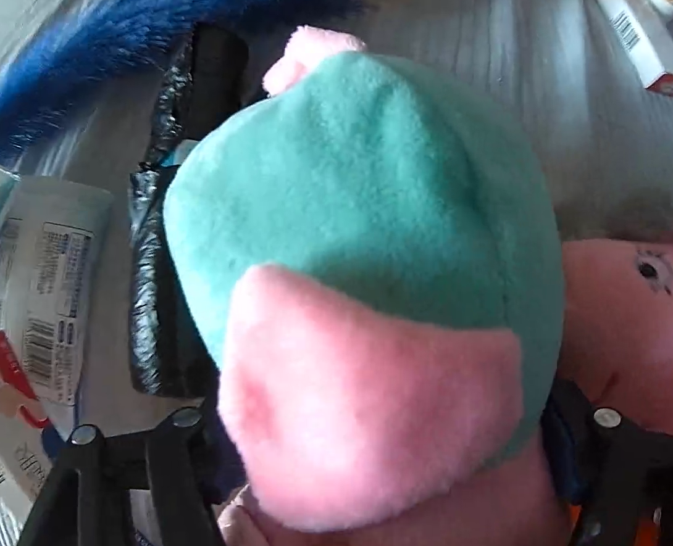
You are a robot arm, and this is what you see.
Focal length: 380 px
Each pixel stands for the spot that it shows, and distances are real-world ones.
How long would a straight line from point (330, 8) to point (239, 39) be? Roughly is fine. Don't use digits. fifty-seven millimetres
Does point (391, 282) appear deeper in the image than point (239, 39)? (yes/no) no
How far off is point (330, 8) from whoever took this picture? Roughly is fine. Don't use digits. one hundred sixty-four millimetres
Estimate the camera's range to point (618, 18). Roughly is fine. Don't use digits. one hundred sixty-one millimetres
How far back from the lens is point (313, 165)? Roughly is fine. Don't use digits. seventy-one millimetres
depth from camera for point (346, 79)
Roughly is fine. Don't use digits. seventy-one millimetres
